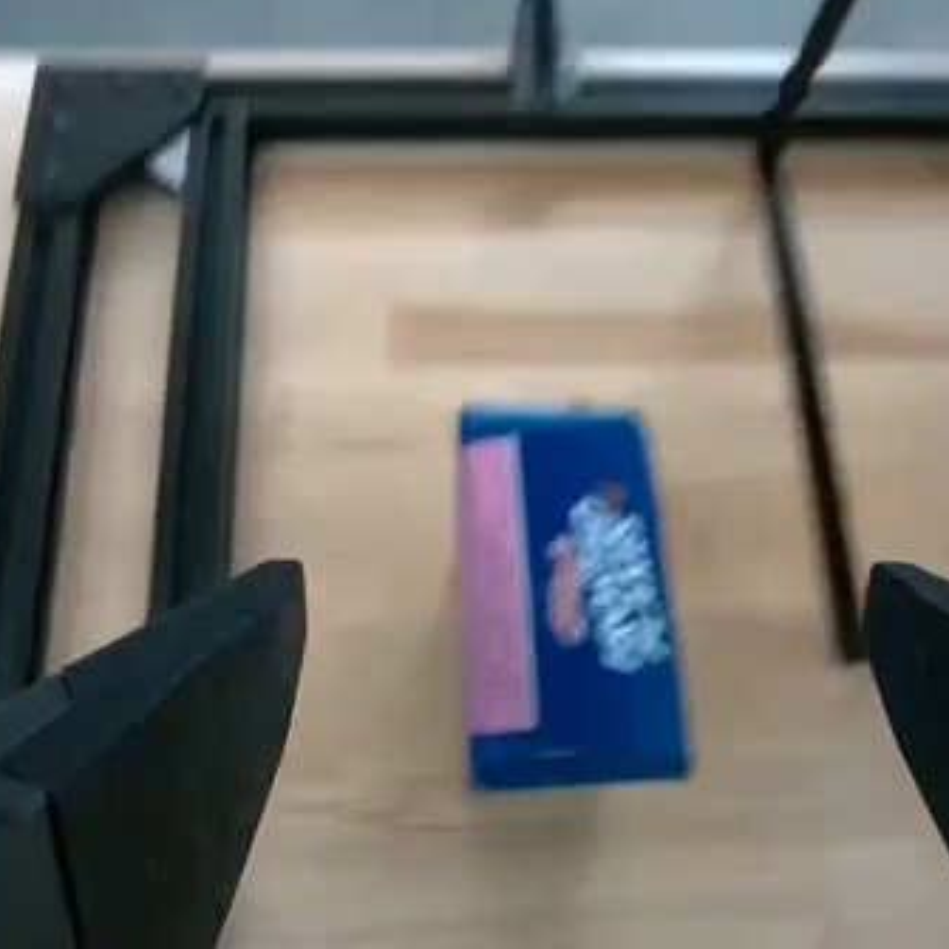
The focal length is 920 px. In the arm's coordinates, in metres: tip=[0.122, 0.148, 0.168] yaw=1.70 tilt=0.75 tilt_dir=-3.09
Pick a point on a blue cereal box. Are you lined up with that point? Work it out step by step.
Blue cereal box: pixel (573, 596)
Where the gripper would land if it went straight down: (547, 682)
Offset right in the image ≈ 0.005 m
Offset up in the image ≈ 0.015 m
Image right, in the arm's axes = (cos(yaw), sin(yaw)) = (cos(1.70), sin(1.70)) = (-0.129, 0.992)
Image up, in the arm's axes = (-sin(yaw), cos(yaw)) = (-0.992, -0.129)
Move = offset right · image right + offset up · image up = 0.005 · (-0.129, 0.992) + 0.015 · (-0.992, -0.129) = (-0.016, 0.003) m
Goal = tip + move = (0.122, 0.148) + (-0.016, 0.003) = (0.106, 0.151) m
Distance to move = √((-0.016)² + 0.003²) = 0.016 m
Lined up (within 0.02 m)? 0.016 < 0.02, so yes
